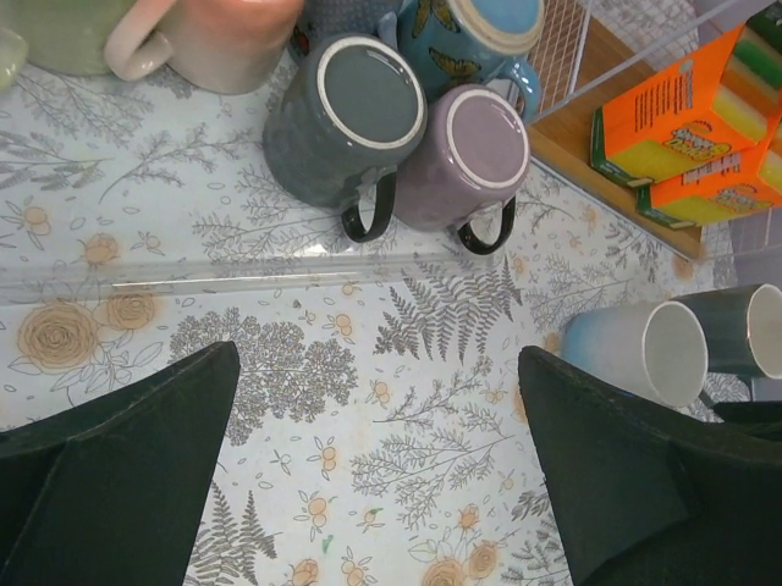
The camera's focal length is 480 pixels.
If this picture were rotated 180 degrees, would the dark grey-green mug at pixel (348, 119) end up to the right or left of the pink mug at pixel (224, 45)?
left
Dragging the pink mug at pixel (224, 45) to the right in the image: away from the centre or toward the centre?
toward the centre
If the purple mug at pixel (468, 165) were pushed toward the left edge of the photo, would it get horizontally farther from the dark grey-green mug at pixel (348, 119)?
no
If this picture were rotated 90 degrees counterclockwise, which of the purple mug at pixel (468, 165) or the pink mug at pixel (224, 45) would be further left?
the pink mug
